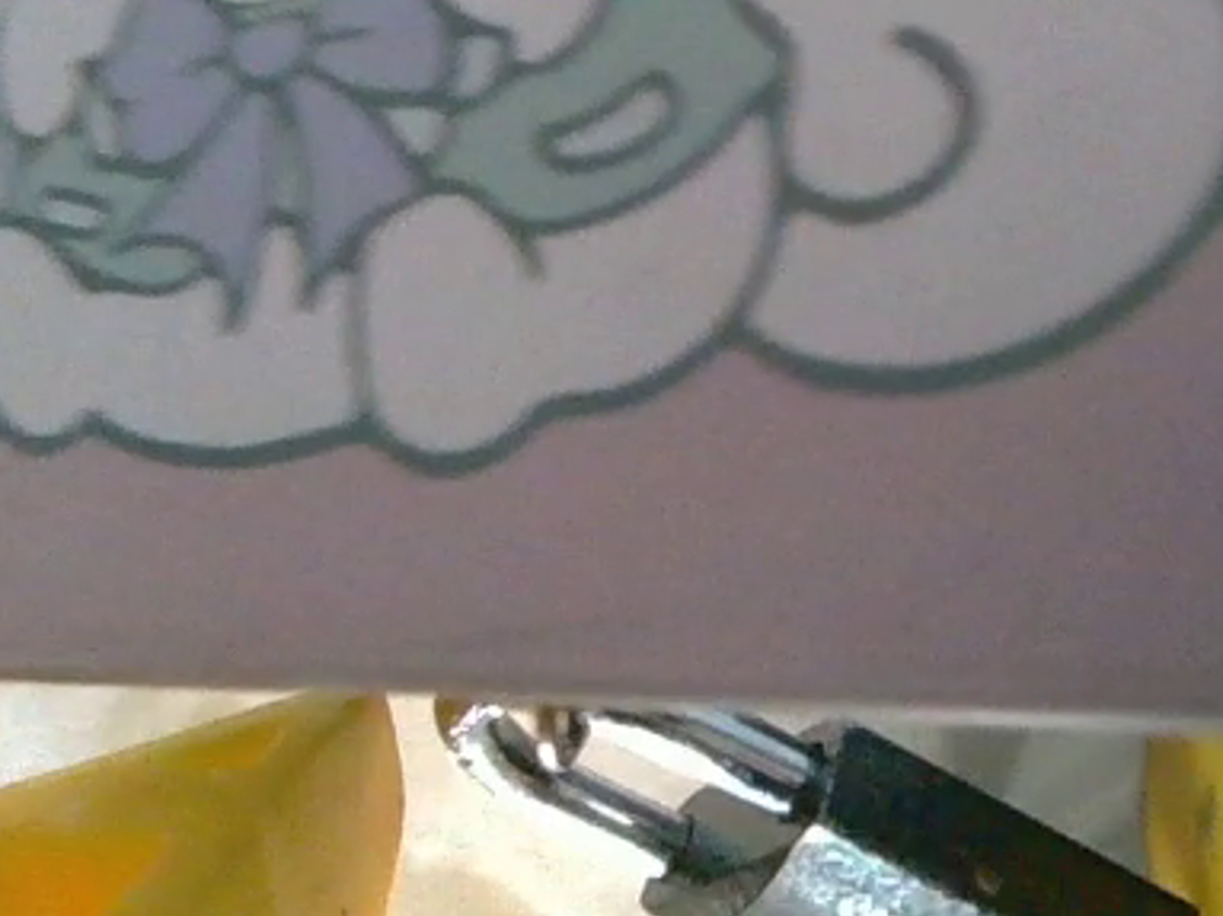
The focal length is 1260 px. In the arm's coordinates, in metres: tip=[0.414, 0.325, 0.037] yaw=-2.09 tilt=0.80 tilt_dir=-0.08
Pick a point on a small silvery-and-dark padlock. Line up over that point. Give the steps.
Small silvery-and-dark padlock: pixel (892, 869)
Spot straight below the gripper: (772, 752)
Gap right in the picture ≈ 0.011 m
Gap up in the picture ≈ -0.007 m
Picture right, in the arm's axes = (cos(yaw), sin(yaw)) = (cos(-2.09), sin(-2.09)) = (-0.496, -0.868)
Picture up, in the arm's axes = (-sin(yaw), cos(yaw)) = (0.868, -0.496)
Move = gap right · picture right + gap up · picture up = 0.011 · (-0.496, -0.868) + (-0.007) · (0.868, -0.496) = (-0.012, -0.006) m
New position = tip + move = (0.414, 0.325) + (-0.012, -0.006) = (0.402, 0.319) m
Distance to move = √((-0.012)² + (-0.006)²) = 0.013 m
Lined up to begin with (within 0.02 m)? 0.013 < 0.02, so yes
